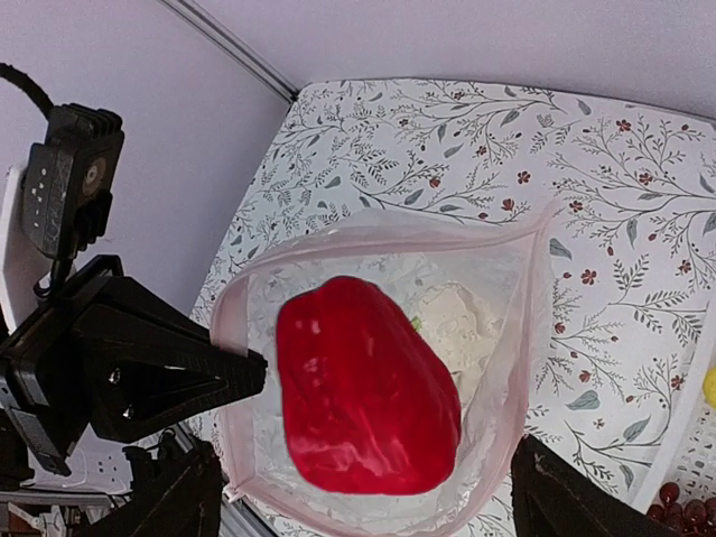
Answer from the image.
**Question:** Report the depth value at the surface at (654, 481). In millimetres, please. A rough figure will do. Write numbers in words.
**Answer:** one hundred seventy-nine millimetres

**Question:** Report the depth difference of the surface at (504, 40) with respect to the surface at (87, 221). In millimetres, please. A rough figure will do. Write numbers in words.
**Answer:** two hundred seventy-seven millimetres

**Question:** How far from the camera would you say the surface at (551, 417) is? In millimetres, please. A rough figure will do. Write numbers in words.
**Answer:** three hundred twenty-two millimetres

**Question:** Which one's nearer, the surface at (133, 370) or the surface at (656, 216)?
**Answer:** the surface at (133, 370)

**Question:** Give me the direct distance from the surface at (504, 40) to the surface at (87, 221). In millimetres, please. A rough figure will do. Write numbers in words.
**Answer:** four hundred seventy-nine millimetres

